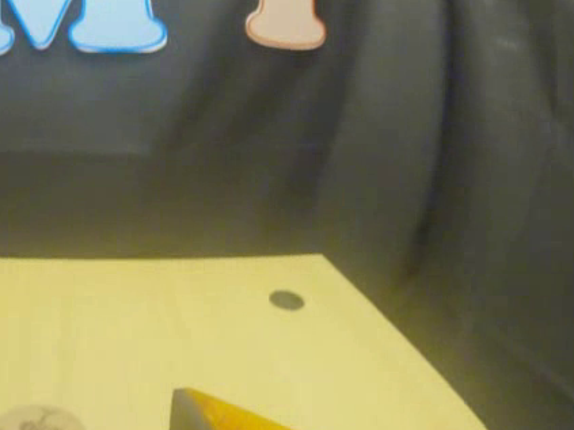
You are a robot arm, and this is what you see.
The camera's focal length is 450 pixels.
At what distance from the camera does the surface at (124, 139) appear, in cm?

About 64.5 cm from the camera.

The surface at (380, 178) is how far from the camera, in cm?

83.3 cm, roughly.

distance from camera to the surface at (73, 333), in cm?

The depth is 47.2 cm.

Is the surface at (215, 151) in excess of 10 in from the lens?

yep

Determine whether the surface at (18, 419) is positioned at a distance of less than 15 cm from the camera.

nope

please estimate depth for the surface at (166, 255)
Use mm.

It's roughly 744 mm from the lens.

